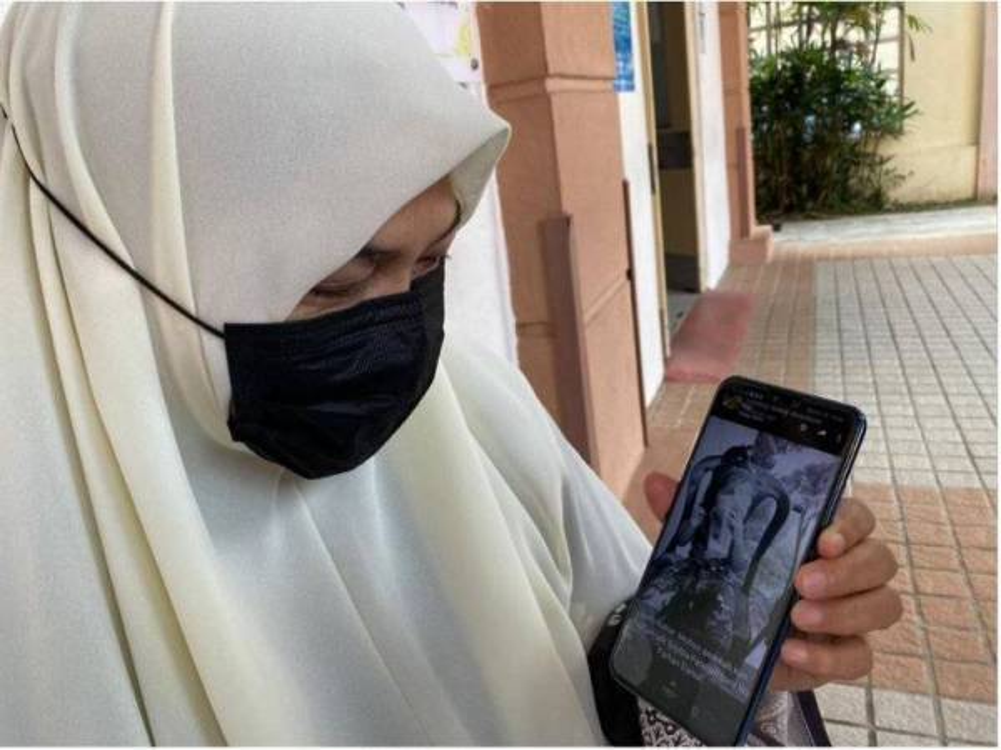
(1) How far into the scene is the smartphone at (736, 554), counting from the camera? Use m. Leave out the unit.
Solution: 0.603
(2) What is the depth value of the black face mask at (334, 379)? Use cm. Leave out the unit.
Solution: 56.9
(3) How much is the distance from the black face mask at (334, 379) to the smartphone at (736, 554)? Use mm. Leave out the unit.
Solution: 212
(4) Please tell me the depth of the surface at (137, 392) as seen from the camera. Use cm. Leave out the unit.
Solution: 51.7
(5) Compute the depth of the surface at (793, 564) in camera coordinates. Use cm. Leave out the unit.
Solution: 57.9
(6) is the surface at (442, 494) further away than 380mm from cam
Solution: Yes
